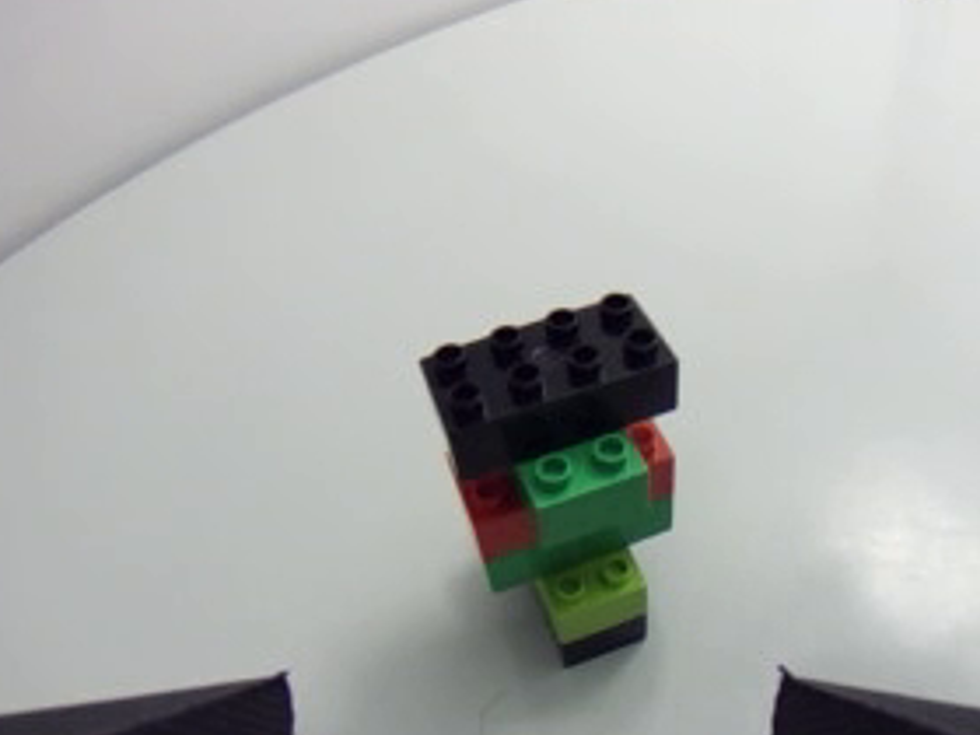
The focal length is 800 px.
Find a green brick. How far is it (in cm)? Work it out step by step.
Position in the image: (589, 589)
Edges: (547, 612), (643, 577)
Size in the image = sqrt((643 - 547)^2 + (612 - 577)^2) = 102 px
Actual size ≈ 3.2 cm
Depth = focal length * actual size / size in the image = 800 * 3.2 / 102 = 25.1 cm
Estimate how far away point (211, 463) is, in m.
0.361
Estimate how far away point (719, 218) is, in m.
0.429
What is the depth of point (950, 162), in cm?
45.3
